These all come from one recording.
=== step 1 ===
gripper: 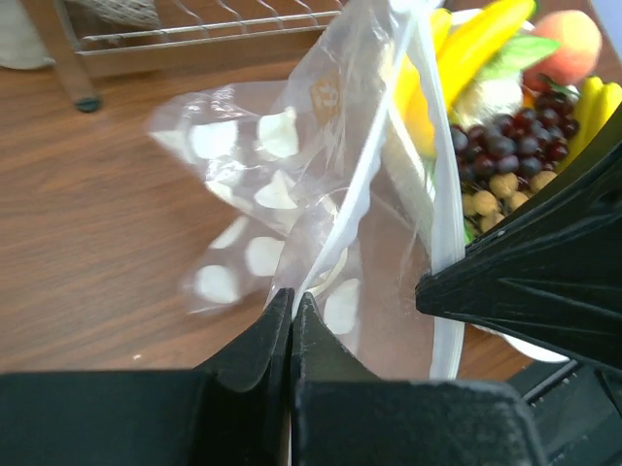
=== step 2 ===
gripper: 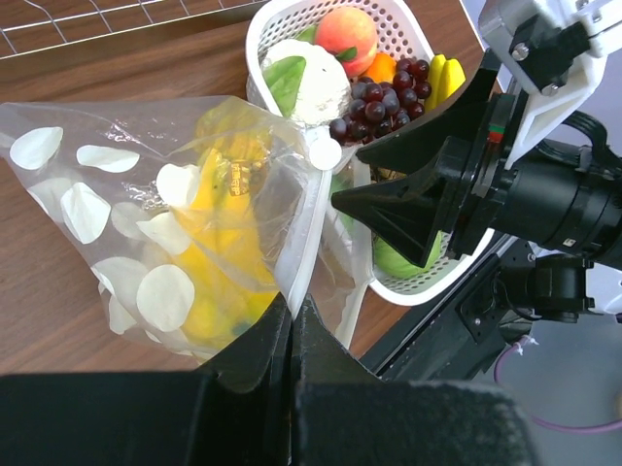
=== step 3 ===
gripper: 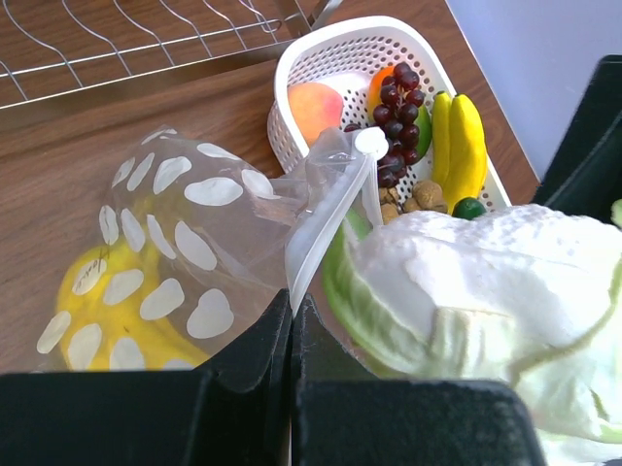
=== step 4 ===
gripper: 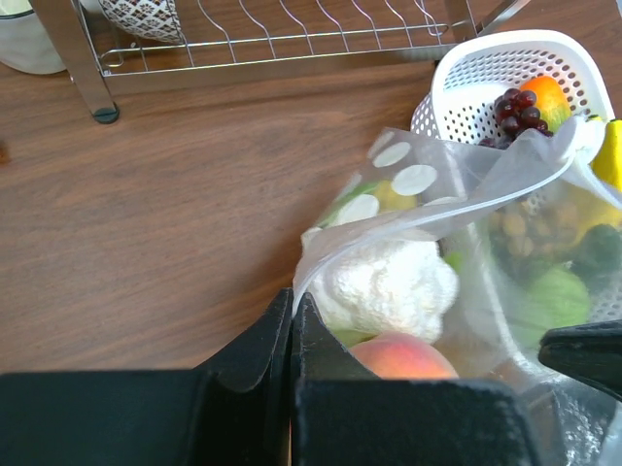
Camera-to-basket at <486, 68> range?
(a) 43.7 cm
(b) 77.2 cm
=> (a)
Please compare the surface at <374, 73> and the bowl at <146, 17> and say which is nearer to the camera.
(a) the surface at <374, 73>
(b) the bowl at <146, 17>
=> (b)
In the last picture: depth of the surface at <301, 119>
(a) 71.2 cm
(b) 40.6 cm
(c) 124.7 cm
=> (b)
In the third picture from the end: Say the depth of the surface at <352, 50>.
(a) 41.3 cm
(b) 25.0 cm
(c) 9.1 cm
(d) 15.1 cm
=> (a)
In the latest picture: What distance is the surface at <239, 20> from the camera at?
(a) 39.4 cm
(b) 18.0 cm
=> (a)
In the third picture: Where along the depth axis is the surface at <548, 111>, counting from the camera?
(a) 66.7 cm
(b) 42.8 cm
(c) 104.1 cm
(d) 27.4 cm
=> (a)
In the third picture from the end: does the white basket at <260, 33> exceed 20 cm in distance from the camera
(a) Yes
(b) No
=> (a)
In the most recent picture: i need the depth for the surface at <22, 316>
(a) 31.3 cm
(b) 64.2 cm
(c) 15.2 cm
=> (a)
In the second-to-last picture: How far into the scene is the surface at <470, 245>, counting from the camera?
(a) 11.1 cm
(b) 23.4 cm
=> (a)
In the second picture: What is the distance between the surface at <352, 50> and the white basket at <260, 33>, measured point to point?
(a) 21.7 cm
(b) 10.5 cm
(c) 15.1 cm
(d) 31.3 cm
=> (b)
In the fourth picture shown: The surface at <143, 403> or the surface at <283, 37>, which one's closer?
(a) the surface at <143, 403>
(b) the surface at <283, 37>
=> (a)
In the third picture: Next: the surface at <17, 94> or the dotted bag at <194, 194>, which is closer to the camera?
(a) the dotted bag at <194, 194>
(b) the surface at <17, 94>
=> (a)
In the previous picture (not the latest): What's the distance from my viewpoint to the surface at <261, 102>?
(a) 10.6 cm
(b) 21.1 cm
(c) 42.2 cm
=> (c)
